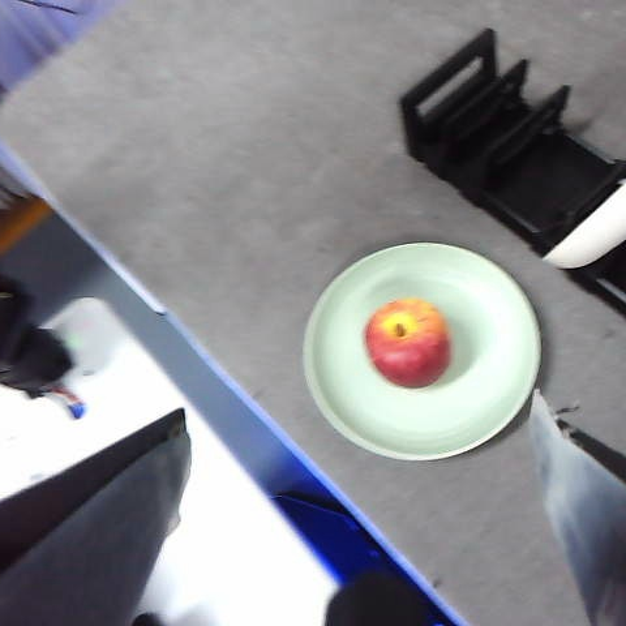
<question>Along the gripper's pointing direction, how far is the fingertip plane from the green plate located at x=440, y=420? Answer in inches. Leave out the unit.</question>
<answer>12.3</answer>
<question>Give me the side offset to the apple, measured from the fingertips. Answer in inches. Leave out the unit. Count right as positive.</question>
<answer>1.4</answer>
<question>Checking alignment with the green plate: does the arm go left or right?</question>
<answer>right</answer>
